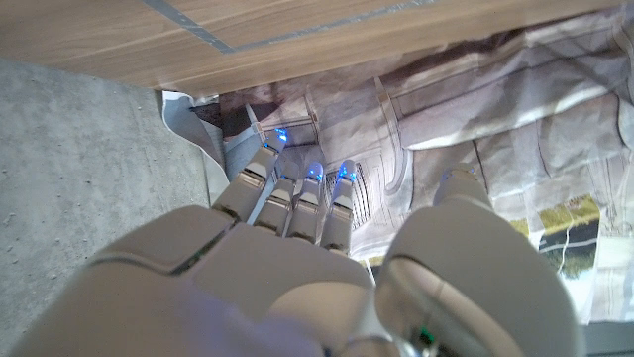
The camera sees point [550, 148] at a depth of 57.1 cm.
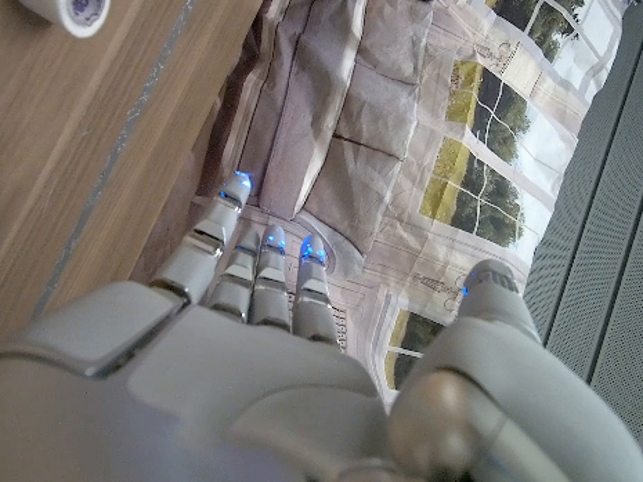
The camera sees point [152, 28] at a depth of 27.1 cm.
